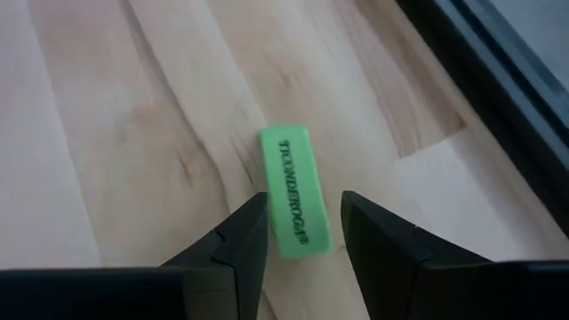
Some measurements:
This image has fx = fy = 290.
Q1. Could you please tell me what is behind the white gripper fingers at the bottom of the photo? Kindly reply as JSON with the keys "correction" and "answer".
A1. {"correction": "The gripper fingers are black, not white.", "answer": "A wooden surface is behind them."}

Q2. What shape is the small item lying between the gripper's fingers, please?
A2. It is a rectangular block.

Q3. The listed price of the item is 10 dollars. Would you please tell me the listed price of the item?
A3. The listed price of the item is 10 dollars.

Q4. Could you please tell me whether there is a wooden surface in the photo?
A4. Yes, a wooden surface is in view.

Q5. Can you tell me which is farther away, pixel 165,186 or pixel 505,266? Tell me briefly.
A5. Pixel 165,186 is the farther one.

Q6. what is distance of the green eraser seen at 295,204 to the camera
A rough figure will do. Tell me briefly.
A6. Close to 12 cm.

